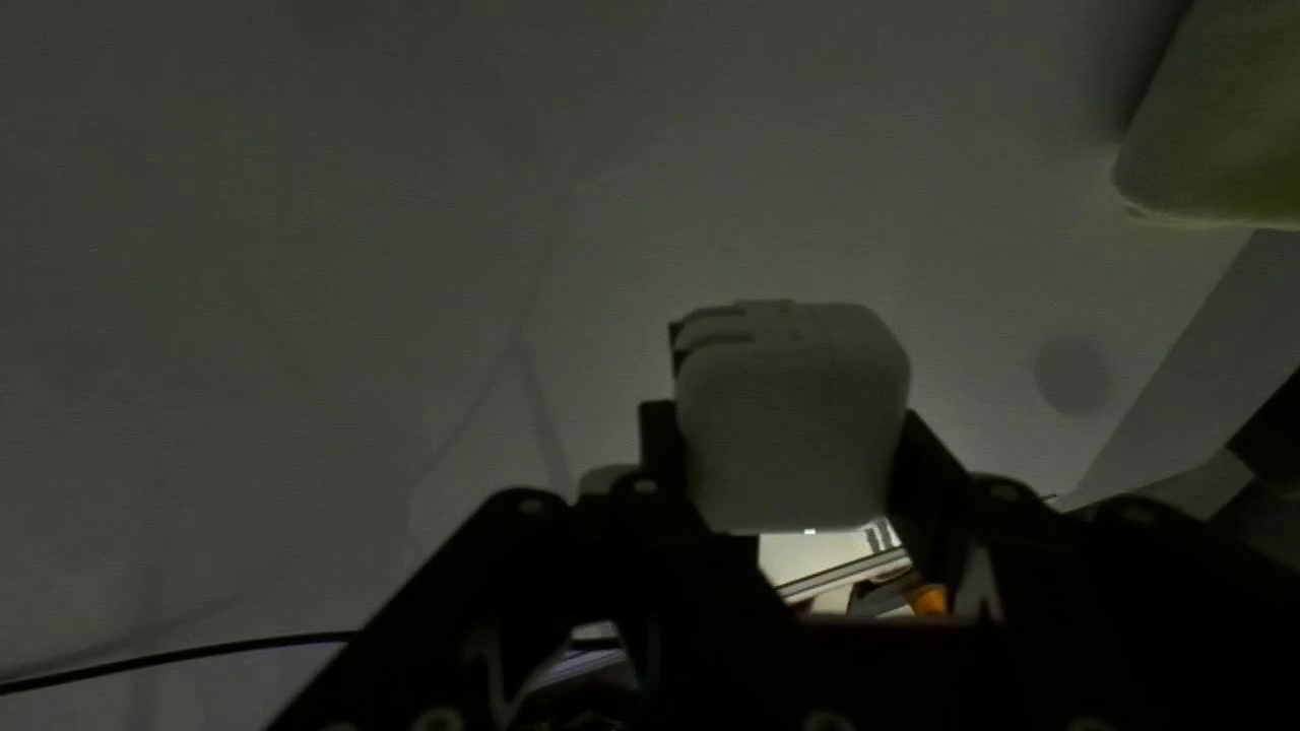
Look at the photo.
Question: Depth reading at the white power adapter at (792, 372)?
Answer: about 5.5 inches

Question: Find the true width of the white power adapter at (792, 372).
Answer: about 1.7 inches

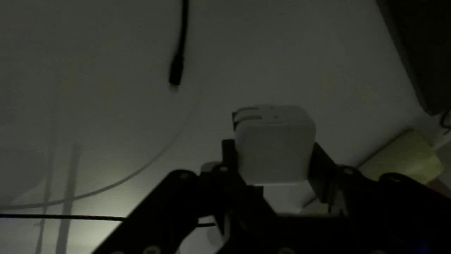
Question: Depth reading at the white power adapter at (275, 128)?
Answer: about 5.3 inches

